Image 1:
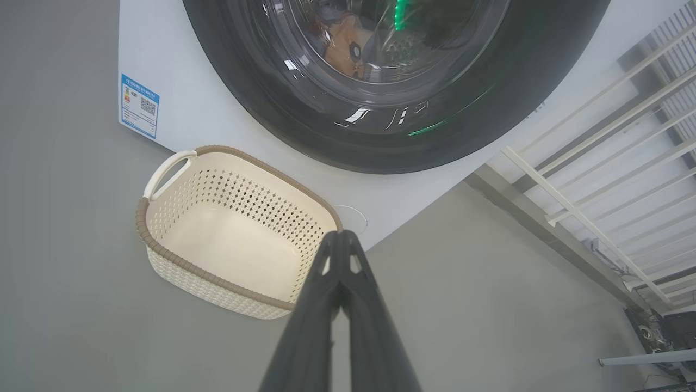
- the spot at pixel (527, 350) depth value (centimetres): 75.9
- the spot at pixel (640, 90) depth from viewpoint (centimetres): 102.6
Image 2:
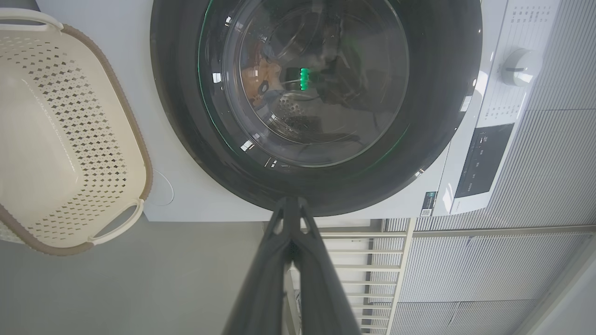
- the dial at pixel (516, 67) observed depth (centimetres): 30.7
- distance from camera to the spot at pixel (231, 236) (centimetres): 101.6
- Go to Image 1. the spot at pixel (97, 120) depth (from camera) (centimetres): 46.4
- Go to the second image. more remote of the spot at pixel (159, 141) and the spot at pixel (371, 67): spot at pixel (159, 141)
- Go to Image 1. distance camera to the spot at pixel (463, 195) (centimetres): 115.0
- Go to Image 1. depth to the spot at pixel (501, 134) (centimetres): 34.1
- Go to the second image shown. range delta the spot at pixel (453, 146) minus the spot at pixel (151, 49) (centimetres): 7.2
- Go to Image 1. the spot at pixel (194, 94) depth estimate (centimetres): 40.9
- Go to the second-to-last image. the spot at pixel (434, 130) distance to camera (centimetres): 35.7
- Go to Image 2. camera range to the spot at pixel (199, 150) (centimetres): 36.1
